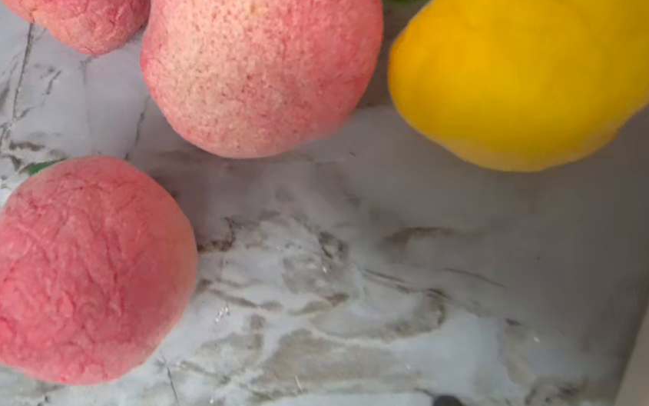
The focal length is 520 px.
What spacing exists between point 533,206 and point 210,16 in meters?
0.121

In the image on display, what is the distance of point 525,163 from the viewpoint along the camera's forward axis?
146mm

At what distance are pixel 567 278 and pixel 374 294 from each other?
0.058 metres

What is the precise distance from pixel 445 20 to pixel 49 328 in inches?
4.84

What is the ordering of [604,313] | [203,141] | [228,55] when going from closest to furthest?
1. [228,55]
2. [203,141]
3. [604,313]

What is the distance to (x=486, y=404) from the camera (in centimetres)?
18.6

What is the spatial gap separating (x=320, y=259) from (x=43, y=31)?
0.146 meters

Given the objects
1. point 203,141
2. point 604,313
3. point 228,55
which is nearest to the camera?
point 228,55

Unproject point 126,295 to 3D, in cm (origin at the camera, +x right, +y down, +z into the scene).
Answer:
(-5.3, 2.3, 13.3)

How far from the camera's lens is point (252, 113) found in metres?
0.131

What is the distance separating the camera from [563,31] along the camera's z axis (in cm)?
12.8

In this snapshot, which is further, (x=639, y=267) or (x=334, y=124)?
(x=639, y=267)

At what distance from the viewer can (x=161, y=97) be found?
13.4cm

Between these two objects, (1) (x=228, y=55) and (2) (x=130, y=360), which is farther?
(2) (x=130, y=360)

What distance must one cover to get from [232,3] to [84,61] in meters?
0.110

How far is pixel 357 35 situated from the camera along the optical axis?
132mm

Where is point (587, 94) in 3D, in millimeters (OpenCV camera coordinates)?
(57, -24, 131)

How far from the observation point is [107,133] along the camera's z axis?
0.638 feet

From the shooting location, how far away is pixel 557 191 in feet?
0.614

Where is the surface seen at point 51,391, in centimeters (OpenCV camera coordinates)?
(-10.6, 6.8, 19.1)

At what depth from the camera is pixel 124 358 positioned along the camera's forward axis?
0.141 meters

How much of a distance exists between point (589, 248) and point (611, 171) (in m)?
0.024
